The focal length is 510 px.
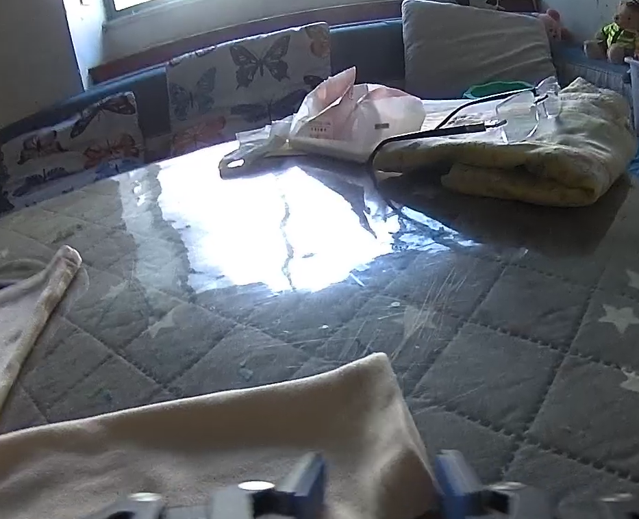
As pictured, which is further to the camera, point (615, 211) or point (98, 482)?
point (615, 211)

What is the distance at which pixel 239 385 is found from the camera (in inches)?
8.80

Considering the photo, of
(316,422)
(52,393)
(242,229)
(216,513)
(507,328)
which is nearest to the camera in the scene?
(216,513)

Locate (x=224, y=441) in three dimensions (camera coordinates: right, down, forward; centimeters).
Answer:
(-3.7, 6.7, 18.2)

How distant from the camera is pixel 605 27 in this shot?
5.148ft

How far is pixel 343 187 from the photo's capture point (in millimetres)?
410

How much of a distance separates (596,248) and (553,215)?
48 mm

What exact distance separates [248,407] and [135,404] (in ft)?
0.251

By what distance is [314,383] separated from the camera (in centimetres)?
17.8

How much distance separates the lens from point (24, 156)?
5.611ft

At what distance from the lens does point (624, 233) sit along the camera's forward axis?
0.906 ft

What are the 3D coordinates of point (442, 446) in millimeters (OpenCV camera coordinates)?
(44, 67, 170)

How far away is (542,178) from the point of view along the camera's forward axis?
0.315 m

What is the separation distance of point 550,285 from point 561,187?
0.097 m

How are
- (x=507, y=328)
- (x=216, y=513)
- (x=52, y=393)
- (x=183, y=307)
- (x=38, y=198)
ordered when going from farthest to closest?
(x=38, y=198)
(x=183, y=307)
(x=52, y=393)
(x=507, y=328)
(x=216, y=513)

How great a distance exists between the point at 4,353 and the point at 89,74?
207.0 centimetres

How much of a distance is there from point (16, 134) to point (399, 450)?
214.5 centimetres

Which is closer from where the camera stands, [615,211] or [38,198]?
[615,211]

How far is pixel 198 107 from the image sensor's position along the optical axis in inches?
69.46

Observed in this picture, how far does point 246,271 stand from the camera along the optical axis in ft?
1.037

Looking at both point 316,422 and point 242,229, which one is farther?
point 242,229

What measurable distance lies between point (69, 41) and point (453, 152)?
202.2cm

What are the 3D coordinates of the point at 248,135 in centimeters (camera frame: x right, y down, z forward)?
(-8.4, -14.5, 58.1)
